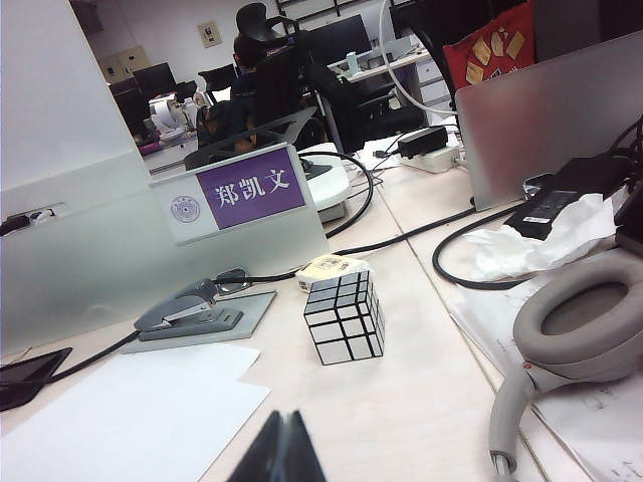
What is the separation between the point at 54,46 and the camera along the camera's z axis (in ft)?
2.08

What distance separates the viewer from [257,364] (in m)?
0.45

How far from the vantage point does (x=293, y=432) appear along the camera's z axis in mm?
86

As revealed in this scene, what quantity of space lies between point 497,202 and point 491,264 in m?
0.18

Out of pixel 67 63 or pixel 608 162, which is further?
pixel 67 63

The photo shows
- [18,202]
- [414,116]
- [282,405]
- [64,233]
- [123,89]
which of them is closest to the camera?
[282,405]

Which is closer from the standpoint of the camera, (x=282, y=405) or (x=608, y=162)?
(x=282, y=405)

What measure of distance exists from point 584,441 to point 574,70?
45.4 centimetres

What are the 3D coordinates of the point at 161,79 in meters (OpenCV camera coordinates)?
(-1.685, -1.623, 4.661)

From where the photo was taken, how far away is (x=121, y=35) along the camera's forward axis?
21.144 feet

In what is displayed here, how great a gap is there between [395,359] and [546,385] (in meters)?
0.13

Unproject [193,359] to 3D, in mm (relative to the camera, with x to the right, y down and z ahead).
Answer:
(-144, 130, 493)

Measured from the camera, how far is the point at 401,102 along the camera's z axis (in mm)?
3589

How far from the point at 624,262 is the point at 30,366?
668 millimetres

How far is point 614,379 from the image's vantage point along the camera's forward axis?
29.2 centimetres

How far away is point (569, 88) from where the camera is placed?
0.56 meters

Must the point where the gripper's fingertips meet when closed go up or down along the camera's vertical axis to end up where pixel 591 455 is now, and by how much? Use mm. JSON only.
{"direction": "down", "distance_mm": 85}

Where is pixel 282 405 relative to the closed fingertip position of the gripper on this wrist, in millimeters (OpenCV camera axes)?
(-28, 102, 289)

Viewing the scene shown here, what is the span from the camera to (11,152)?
0.71 meters

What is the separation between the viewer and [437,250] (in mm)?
541

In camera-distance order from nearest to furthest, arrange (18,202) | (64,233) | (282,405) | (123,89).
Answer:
(282,405), (64,233), (18,202), (123,89)

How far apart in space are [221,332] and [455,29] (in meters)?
0.56

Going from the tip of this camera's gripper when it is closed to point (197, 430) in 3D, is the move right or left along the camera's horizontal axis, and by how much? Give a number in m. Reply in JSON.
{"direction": "left", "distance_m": 0.101}

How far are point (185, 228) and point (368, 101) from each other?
306.9cm

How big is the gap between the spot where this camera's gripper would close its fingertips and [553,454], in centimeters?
24.2

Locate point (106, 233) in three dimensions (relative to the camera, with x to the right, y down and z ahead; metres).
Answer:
(-0.290, -0.008, 0.604)

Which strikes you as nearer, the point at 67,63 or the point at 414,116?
the point at 67,63
